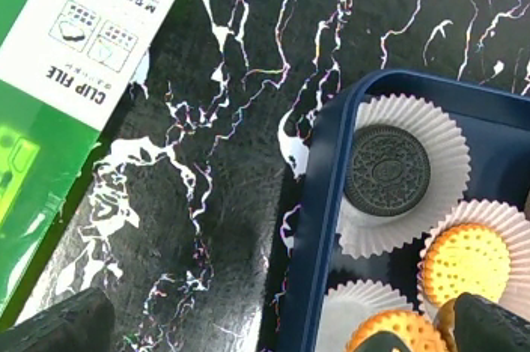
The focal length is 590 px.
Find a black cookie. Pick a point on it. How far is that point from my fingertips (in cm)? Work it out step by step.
Where the fingertips would meet: pixel (286, 307), depth ≈ 14.9 cm
Black cookie: pixel (387, 179), depth ≈ 29.2 cm
Ahead = object depth − fingertip depth = 29.2 − 14.9 = 14.3 cm
Right of the fingertips ≈ 4.8 cm
Down from the fingertips ≈ -4.5 cm
Total distance = √(ahead² + right² + down²) = √(14.3² + 4.8² + (-4.5)²) = 15.7 cm
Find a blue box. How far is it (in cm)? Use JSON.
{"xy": [514, 134], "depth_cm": 31.7}
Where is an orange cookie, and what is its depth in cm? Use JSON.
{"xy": [467, 259], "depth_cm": 30.0}
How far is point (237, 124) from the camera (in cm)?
28.9
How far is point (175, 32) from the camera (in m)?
0.281
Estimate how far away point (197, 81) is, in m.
0.284
